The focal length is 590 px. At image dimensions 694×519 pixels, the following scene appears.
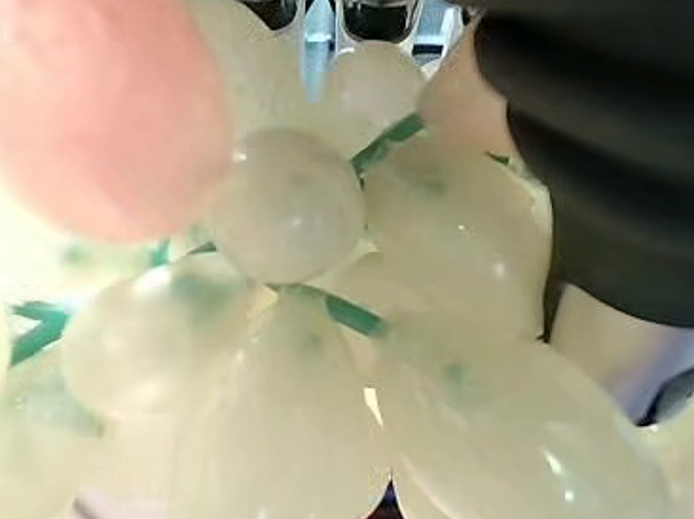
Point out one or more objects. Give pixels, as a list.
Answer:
- grapes [272,370]

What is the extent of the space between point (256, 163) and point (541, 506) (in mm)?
60

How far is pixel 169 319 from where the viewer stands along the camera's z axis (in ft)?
0.27

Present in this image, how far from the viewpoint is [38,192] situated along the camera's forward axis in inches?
2.95

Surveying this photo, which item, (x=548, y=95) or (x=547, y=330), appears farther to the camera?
(x=547, y=330)

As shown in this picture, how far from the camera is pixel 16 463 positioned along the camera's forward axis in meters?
0.08

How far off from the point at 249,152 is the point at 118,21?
0.079ft

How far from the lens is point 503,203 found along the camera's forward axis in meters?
0.09

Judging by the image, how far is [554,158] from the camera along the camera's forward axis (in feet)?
0.22

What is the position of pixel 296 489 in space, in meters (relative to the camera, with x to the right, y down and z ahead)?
(-0.007, 0.032, 0.081)

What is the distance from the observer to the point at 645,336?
73 millimetres

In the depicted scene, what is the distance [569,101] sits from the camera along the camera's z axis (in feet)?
0.20

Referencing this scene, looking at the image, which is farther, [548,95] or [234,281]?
[234,281]

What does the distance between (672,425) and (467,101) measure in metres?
0.06

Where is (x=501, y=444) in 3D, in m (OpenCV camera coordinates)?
(0.020, 0.025, 0.079)

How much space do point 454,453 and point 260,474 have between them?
0.088 feet

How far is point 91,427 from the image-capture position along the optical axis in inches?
3.34
